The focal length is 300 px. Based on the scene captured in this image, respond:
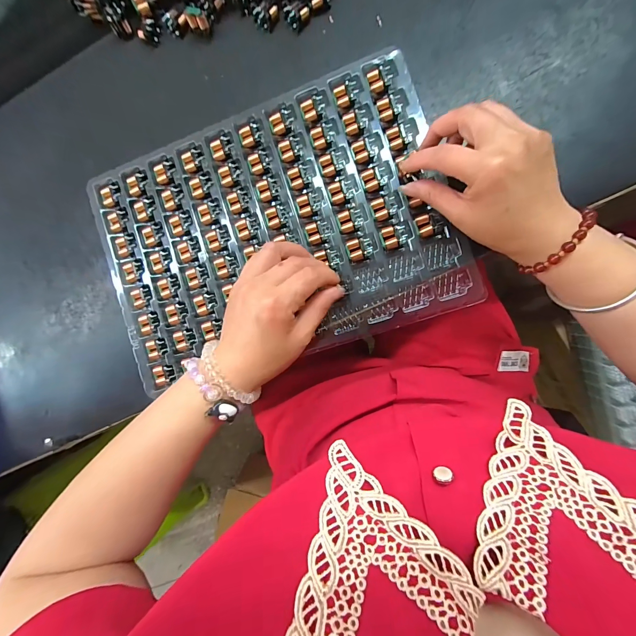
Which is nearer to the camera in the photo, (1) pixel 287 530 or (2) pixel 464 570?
(2) pixel 464 570

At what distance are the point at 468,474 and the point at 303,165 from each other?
11.09 inches

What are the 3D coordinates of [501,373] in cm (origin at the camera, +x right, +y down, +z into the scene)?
(20.8, 6.3, 34.4)

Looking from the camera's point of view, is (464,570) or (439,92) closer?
(464,570)

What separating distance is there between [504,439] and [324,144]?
0.281 metres

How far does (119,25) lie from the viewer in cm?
31.3

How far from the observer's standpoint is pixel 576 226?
218 mm

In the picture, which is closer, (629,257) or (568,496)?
(568,496)

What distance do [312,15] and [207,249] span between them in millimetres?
249

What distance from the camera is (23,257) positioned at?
1.131 ft

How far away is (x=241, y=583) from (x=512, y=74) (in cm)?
42.5

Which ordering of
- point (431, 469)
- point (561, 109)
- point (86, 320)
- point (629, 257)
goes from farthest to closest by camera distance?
point (86, 320) → point (561, 109) → point (629, 257) → point (431, 469)

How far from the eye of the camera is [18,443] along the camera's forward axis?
1.188 feet

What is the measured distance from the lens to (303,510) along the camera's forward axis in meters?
0.174

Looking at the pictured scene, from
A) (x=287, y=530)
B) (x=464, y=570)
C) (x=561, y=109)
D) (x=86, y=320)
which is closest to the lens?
(x=464, y=570)

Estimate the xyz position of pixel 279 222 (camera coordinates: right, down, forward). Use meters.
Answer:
(-0.037, -0.091, 0.290)

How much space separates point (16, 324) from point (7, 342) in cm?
2.5

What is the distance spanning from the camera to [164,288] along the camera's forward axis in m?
0.308

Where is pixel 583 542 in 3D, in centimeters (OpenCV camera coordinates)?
(13.3, 11.2, 15.1)

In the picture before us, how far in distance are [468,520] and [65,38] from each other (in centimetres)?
64.2

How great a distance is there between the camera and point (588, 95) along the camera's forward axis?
261mm

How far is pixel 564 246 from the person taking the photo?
0.219 meters

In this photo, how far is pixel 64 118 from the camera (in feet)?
1.116
